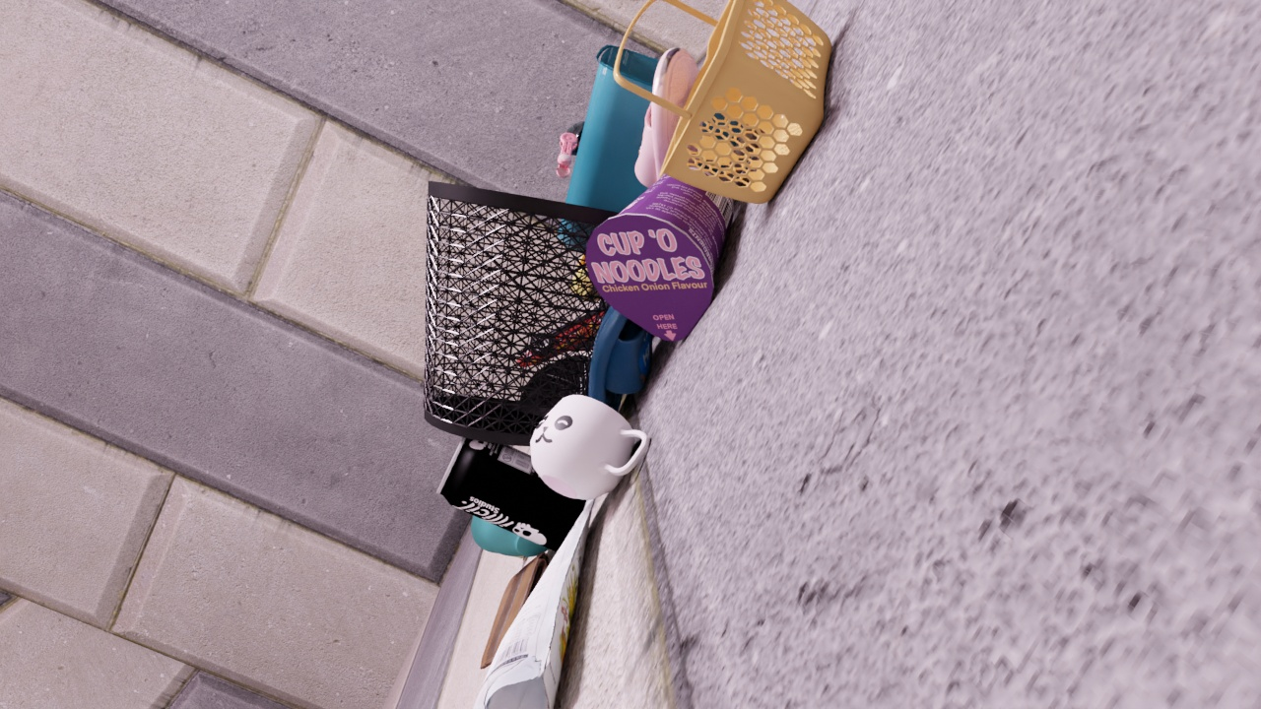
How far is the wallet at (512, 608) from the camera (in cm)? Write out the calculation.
Edge pixels: (546, 553), (480, 667)
Physical size ≈ 14.5 cm
Size in pixels = √((546 - 480)² + (667 - 553)²) = 132 px
Focal length ≈ 900 px
Depth = focal length × physical size / size in pixels = 900 × 14.5 / 132 = 98.9 cm
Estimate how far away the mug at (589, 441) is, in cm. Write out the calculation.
Edge pixels: (547, 412), (629, 473)
Physical size ≈ 9.1 cm
Size in pixels = √((629 - 547)² + (473 - 412)²) = 102 px
Depth = focal length × physical size / size in pixels = 900 × 9.1 / 102 = 80.3 cm
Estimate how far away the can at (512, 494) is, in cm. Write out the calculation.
Edge pixels: (449, 463), (572, 525)
Physical size ≈ 14.3 cm
Size in pixels = √((572 - 449)² + (525 - 463)²) = 138 px
Depth = focal length × physical size / size in pixels = 900 × 14.3 / 138 = 93.3 cm
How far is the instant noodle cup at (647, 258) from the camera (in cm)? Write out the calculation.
Edge pixels: (714, 194), (630, 320)
Physical size ≈ 14.1 cm
Size in pixels = √((714 - 630)² + (320 - 194)²) = 151 px
Depth = focal length × physical size / size in pixels = 900 × 14.1 / 151 = 84.0 cm
